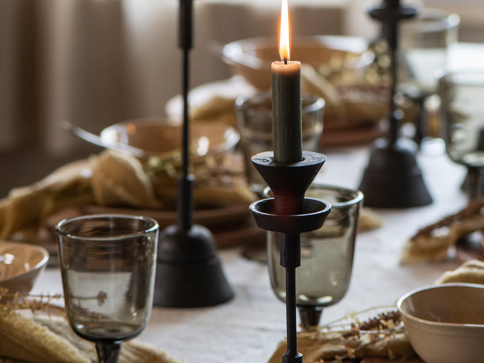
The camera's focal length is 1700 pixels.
Need depth of the lit candle at (285,100) from the camera.
99.3 cm

